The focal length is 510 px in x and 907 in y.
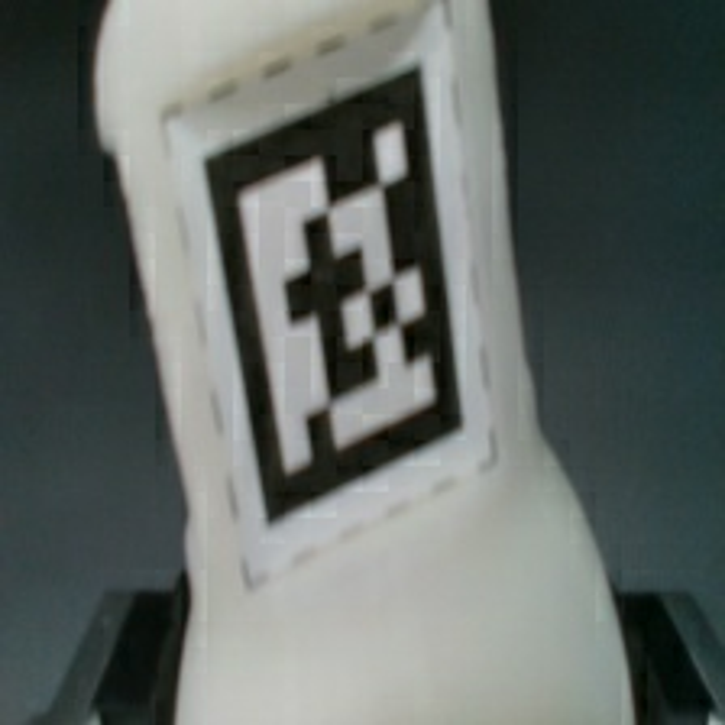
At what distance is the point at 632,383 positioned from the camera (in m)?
0.136

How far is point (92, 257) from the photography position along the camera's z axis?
0.110 metres

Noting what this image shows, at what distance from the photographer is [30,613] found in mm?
120

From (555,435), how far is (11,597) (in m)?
0.134

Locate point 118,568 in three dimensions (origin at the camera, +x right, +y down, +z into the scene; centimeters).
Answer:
(-5.9, 2.8, 12.2)

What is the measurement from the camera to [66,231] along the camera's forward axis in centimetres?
10.8

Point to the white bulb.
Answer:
(341, 195)

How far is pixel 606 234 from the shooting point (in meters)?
0.128

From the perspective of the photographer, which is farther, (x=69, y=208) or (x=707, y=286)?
(x=707, y=286)

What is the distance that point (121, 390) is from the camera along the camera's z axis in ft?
0.377

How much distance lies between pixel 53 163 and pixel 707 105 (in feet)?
0.497

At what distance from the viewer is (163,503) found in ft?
0.396

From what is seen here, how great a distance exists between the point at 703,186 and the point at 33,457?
6.49 inches

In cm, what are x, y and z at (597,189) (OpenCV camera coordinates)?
(5.6, -2.3, 12.6)

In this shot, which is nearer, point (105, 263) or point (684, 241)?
point (105, 263)

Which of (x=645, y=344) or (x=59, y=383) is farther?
(x=645, y=344)

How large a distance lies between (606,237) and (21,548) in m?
0.145

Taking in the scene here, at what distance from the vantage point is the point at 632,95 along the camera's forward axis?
0.124 meters
